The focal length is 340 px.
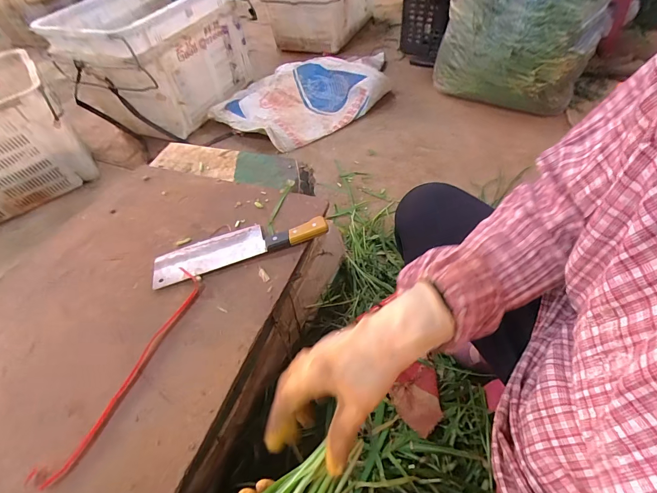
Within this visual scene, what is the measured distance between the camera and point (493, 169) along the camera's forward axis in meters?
1.11

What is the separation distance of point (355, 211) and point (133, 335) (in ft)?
2.44

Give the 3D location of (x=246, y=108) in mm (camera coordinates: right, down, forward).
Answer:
(-323, -556, 1435)

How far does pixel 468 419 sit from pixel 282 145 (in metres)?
1.08

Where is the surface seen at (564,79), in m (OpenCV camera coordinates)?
(0.817, -0.572, 1.129)

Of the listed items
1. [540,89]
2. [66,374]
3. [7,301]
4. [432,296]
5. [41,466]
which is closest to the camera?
[432,296]

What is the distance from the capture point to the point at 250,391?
1.923ft

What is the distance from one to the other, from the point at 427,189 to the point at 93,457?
533mm

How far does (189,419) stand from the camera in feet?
1.31

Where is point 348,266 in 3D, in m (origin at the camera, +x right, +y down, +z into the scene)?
(0.060, 0.056, 0.910)

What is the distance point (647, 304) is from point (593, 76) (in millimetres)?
1561

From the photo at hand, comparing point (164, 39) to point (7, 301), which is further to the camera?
point (164, 39)

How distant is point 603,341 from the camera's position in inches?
8.89

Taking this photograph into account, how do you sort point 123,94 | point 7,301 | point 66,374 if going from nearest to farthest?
point 66,374 < point 7,301 < point 123,94

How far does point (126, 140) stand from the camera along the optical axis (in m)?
1.51

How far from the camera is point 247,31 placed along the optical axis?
78.27 inches

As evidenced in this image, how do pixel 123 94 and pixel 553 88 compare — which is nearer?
pixel 553 88

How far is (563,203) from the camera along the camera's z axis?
291 mm

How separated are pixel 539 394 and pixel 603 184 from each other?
0.19 m

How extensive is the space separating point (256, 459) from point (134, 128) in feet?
4.49

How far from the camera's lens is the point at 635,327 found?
0.20 metres

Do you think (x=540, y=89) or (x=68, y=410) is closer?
(x=68, y=410)

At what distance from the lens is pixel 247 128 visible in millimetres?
1365
